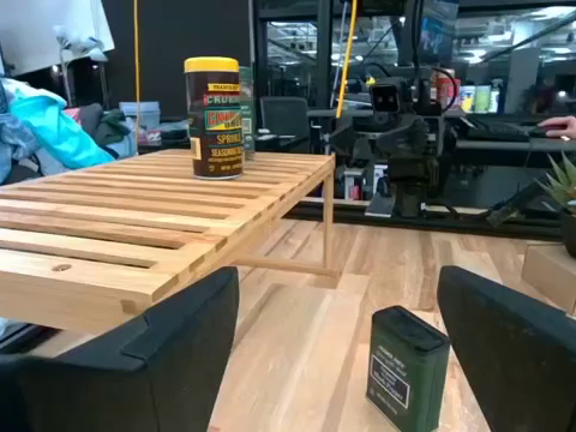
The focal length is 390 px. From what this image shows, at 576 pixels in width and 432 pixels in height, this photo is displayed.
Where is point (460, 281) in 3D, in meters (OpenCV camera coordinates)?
(0.043, 0.016, 0.094)

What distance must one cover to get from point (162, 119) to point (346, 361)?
3.690 meters

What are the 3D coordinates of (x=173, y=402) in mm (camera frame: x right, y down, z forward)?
(-19, 31, 64)

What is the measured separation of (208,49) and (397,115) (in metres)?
3.416

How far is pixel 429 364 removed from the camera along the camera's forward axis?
268 millimetres

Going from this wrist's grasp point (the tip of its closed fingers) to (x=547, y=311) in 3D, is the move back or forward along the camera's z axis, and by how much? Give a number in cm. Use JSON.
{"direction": "back", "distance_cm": 3.4}

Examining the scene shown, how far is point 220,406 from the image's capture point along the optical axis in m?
0.334

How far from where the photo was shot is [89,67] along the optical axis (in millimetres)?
4079

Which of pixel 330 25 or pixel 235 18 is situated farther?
pixel 235 18

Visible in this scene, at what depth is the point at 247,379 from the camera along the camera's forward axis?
364 millimetres

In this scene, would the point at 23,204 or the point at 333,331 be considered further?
the point at 333,331

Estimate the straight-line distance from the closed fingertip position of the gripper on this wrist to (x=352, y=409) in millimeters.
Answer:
259

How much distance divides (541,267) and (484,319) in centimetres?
49.9

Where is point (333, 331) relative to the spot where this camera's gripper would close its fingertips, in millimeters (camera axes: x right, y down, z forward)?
(37, 109, 323)

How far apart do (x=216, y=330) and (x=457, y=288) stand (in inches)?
2.31

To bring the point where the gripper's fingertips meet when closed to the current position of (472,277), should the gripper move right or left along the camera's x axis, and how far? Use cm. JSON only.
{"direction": "right", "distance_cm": 3.2}

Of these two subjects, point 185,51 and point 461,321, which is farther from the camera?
point 185,51

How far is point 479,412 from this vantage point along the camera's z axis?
1.084ft

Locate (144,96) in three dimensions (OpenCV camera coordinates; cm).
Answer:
(-136.2, -113.4, 373.5)

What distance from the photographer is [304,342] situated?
1.362ft

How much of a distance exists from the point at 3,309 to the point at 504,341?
0.221 meters

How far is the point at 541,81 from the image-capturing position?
3.441 metres

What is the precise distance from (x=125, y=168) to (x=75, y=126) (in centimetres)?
103.6

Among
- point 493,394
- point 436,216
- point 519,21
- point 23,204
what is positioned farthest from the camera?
point 519,21

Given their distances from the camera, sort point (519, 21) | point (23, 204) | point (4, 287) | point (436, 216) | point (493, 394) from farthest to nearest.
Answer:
point (519, 21), point (436, 216), point (23, 204), point (4, 287), point (493, 394)

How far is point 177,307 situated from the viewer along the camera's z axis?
0.080 metres

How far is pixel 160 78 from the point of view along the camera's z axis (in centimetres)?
369.4
